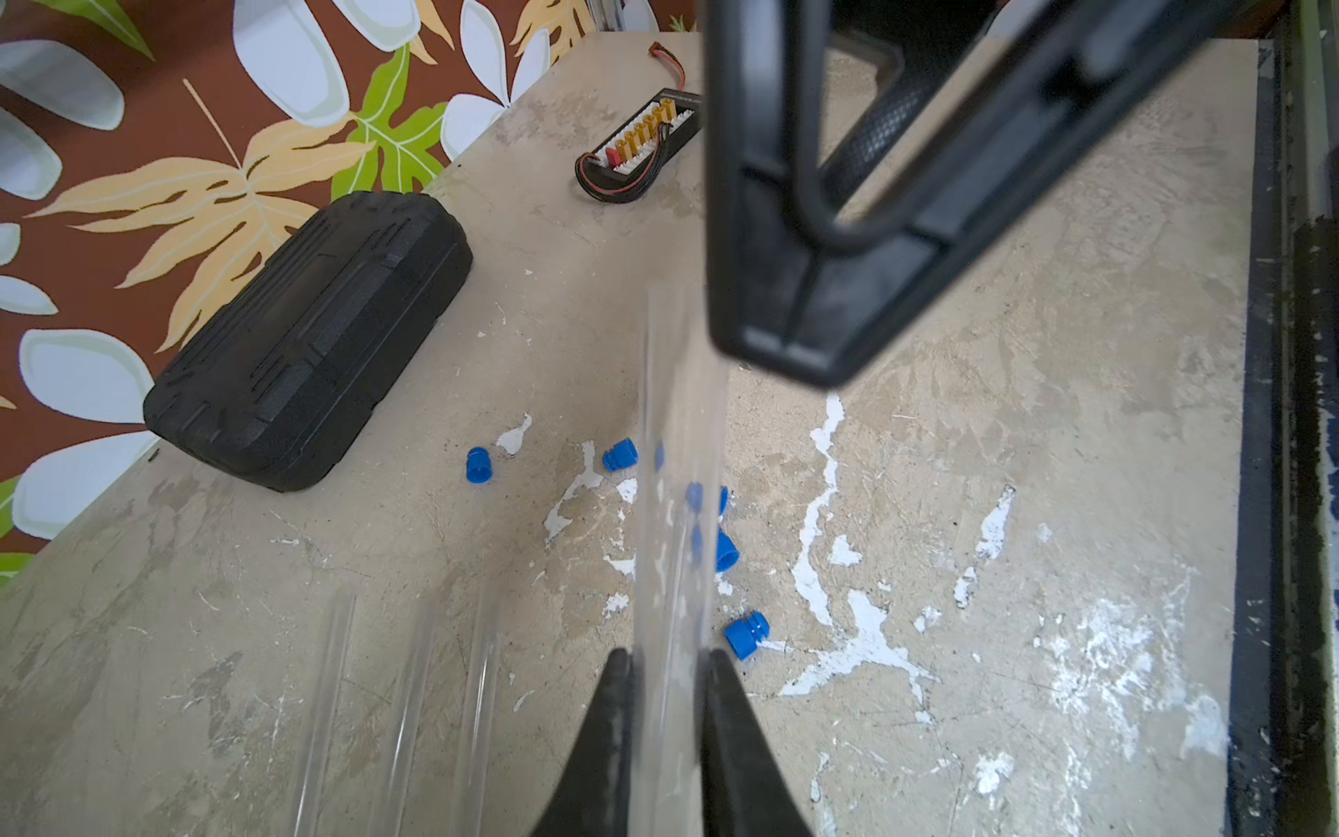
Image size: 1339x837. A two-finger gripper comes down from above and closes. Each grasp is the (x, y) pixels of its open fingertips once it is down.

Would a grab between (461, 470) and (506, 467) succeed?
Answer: Yes

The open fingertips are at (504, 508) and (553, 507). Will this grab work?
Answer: No

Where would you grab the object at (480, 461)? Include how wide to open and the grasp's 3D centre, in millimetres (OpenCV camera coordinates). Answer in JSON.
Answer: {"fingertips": [[461, 468], [507, 469]], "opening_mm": 36, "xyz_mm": [-125, 36, 322]}

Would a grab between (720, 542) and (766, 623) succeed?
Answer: No

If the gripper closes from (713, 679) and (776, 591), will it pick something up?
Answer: Yes

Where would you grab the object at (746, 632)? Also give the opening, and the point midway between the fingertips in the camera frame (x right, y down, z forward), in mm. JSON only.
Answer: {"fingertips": [[727, 577], [776, 710]], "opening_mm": 61, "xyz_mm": [42, 106, 236]}

